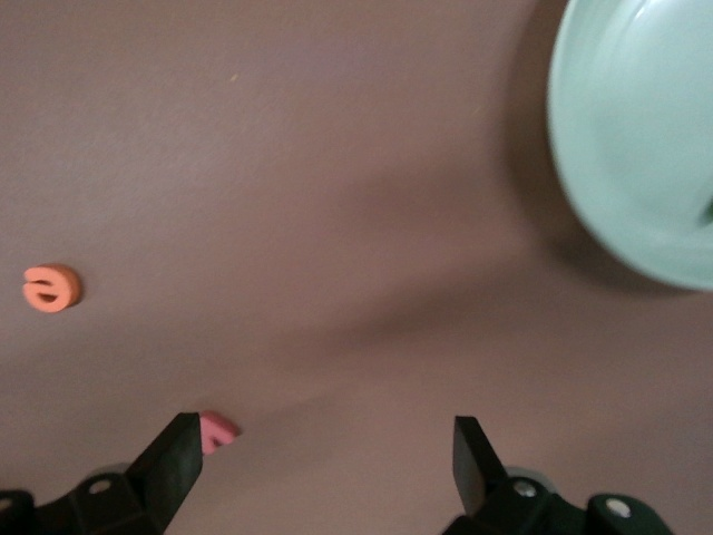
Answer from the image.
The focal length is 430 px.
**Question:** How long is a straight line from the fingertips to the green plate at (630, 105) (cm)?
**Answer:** Approximately 20.7 cm.

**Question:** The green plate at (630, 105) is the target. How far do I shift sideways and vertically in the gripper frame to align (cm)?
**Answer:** 14.5 cm to the right, 13.4 cm up.

